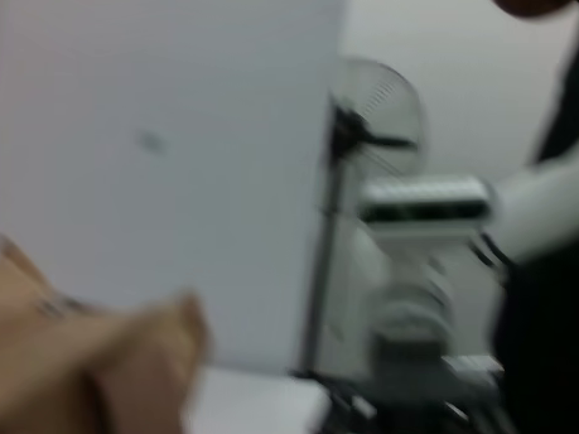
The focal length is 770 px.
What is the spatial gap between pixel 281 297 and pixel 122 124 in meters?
0.288

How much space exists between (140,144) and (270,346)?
0.299 m

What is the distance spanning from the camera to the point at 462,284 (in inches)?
71.44

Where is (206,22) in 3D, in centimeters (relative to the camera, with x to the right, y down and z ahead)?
(-9.8, -22.9, 89.7)

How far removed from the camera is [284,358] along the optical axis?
0.972 meters

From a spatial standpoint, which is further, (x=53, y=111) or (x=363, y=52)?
(x=363, y=52)

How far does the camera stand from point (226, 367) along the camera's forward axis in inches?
37.66

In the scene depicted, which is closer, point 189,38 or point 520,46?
point 189,38

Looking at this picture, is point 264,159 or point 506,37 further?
point 506,37

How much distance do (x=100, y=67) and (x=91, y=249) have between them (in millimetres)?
221

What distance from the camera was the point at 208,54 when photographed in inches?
35.58

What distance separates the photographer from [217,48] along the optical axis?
35.55 inches

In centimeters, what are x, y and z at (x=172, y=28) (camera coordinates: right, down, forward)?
(-13.8, -22.2, 89.5)

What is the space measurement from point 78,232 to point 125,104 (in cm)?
16.8

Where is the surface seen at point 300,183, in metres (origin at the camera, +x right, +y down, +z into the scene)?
(0.014, -0.041, 0.932)

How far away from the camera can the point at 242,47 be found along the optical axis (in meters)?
0.904

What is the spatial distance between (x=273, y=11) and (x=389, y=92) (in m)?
0.952

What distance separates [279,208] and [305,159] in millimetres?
68

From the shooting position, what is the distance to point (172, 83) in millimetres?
907

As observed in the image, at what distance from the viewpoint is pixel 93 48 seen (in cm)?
89.5

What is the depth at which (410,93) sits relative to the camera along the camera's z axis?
1.825 meters
